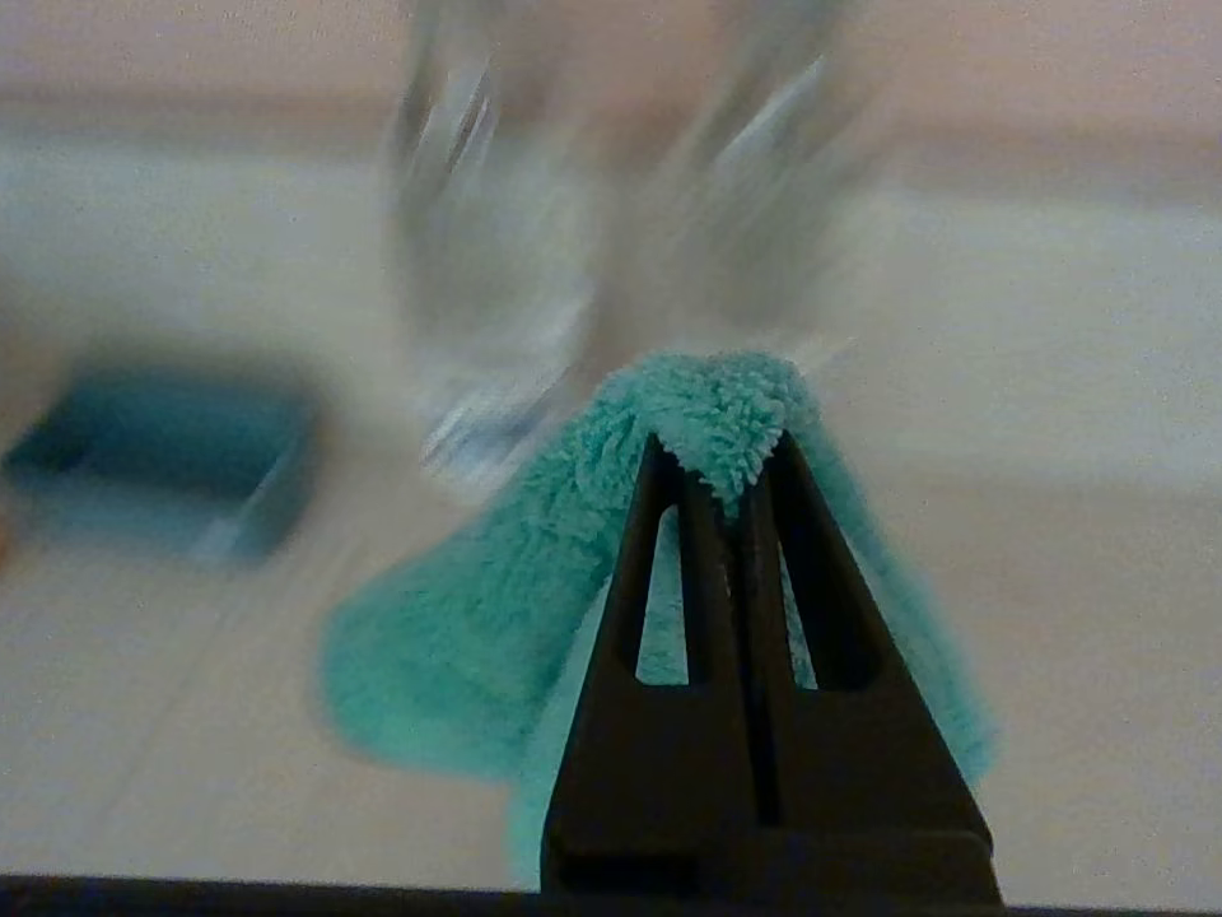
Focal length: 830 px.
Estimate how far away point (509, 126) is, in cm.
26.1
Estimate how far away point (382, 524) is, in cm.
36.4
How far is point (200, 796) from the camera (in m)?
0.278
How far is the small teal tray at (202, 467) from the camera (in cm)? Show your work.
Physical span ≈ 12.1 cm
Endpoints: (20, 442), (312, 483)
Span in pixels = √((312 - 20)² + (483 - 442)²) = 295 px
Distance = focal length · physical span / span in pixels = 830 · 12.1 / 295 = 34.0 cm
